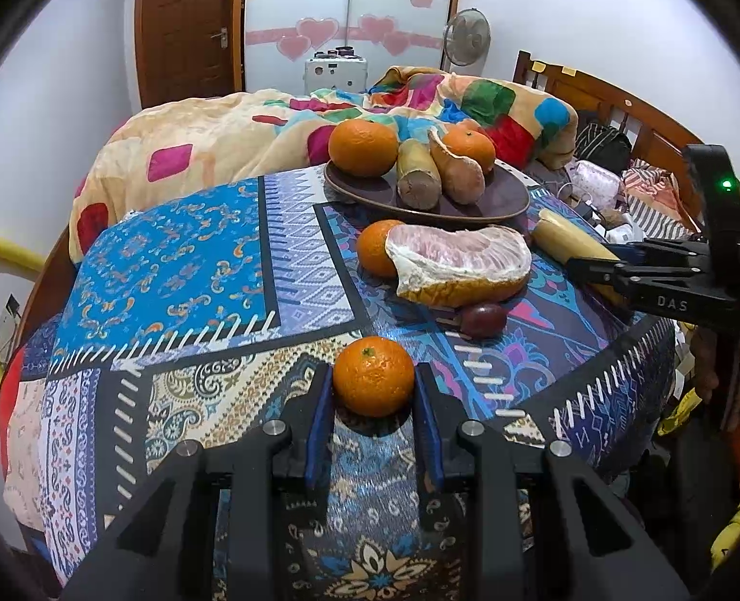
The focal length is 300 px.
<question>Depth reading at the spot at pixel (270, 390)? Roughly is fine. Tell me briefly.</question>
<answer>The depth is 0.13 m.</answer>
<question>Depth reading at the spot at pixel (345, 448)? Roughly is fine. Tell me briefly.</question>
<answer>The depth is 0.11 m.</answer>
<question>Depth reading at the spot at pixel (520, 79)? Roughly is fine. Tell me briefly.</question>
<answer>The depth is 1.17 m.</answer>
